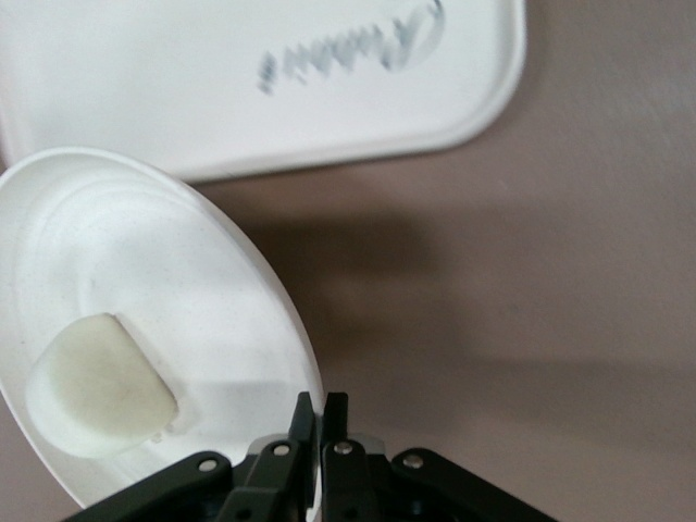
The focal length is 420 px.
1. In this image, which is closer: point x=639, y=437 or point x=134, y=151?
point x=639, y=437
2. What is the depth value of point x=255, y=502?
roughly 3.5 inches
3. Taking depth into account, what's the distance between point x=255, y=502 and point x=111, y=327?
roughly 5.5 inches
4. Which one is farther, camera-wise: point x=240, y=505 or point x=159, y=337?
point x=159, y=337
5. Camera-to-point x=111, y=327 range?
roughly 7.6 inches
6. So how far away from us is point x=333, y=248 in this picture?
roughly 8.1 inches
